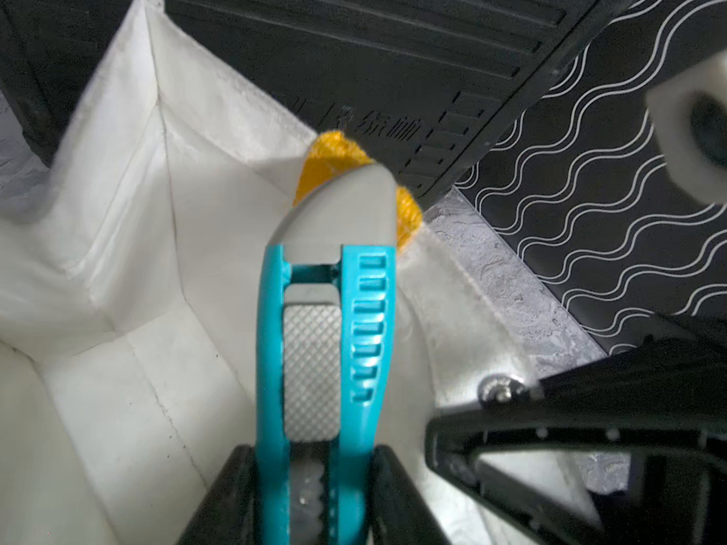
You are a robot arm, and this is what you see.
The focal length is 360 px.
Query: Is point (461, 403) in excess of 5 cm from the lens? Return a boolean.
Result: True
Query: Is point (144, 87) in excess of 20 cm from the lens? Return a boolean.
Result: False
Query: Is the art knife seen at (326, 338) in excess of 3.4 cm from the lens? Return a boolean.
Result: True
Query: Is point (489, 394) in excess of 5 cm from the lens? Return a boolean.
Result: True
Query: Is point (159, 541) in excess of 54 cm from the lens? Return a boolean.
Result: False
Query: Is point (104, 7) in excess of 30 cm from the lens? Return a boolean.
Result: False
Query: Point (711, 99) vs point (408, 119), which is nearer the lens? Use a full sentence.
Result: Comparing point (711, 99) and point (408, 119), the smaller distance from the camera belongs to point (711, 99).
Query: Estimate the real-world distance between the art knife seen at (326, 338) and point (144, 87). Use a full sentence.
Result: Taking depth into account, the art knife seen at (326, 338) and point (144, 87) are 10.1 cm apart.
